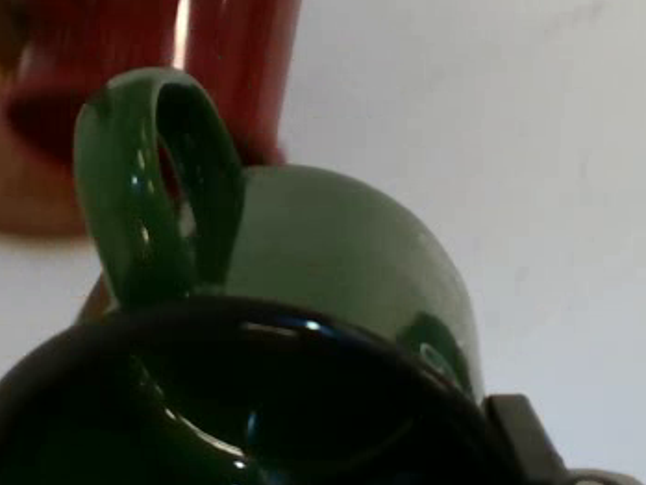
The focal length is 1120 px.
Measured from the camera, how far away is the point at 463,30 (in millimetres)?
461

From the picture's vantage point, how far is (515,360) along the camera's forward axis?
42.9 centimetres

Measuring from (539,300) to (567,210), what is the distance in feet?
0.12

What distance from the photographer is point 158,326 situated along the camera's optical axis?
0.14m

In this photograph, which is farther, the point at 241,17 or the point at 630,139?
the point at 630,139

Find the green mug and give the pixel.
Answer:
[297,360]

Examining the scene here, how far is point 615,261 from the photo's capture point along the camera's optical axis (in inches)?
17.20

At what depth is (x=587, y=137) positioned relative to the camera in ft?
1.47

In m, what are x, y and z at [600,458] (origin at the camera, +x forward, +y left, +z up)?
(0.420, -0.103, -0.080)

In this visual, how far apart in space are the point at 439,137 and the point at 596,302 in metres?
0.09

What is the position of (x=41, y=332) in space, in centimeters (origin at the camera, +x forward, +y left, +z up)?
(43.7, 11.1, -3.5)

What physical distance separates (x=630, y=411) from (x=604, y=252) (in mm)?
61

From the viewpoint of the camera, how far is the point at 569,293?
0.43 metres

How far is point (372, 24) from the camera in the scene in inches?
18.20

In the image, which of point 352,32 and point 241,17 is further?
point 352,32

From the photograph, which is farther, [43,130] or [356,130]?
[356,130]

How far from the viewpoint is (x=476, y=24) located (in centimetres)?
46.1
